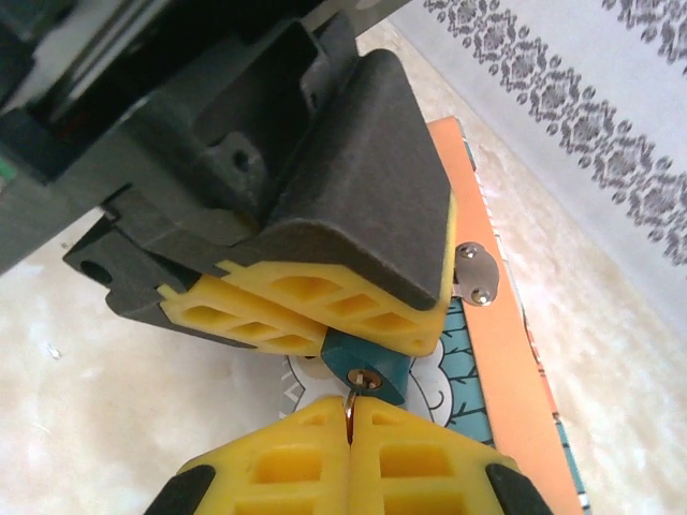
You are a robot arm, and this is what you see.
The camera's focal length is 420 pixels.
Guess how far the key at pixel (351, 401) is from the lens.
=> 8.8cm.
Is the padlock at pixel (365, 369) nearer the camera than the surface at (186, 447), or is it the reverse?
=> The padlock at pixel (365, 369).
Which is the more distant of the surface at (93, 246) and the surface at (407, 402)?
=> The surface at (407, 402).
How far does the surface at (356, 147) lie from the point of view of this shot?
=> 6.5cm.
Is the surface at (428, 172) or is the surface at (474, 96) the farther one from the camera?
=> The surface at (474, 96).
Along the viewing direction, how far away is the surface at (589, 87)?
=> 50.7cm.
